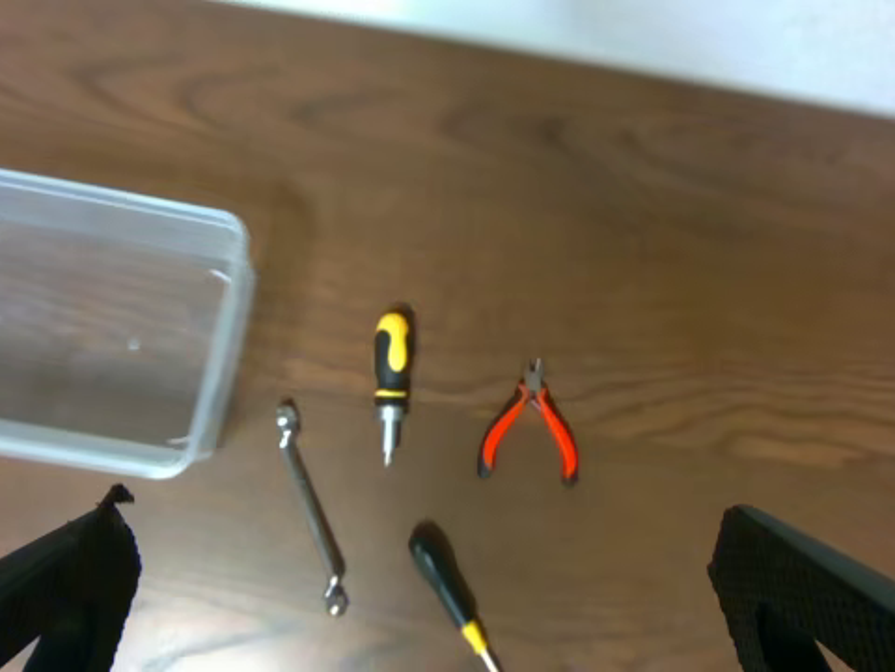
The metal wrench — how much sideways and how much up or down to line up, in millimeters? -> 66 mm left; 308 mm down
Test item: indicate whether the yellow-and-black screwdriver near (394, 329) is located left or right of the gripper. -> Left
So how far away from us is the metal wrench in this picture, in millimeters? -> ~466 mm
Along the direction of approach, how far does the yellow-and-black screwdriver near (394, 329) lie ahead of the tips, in millimeters? -> ~372 mm
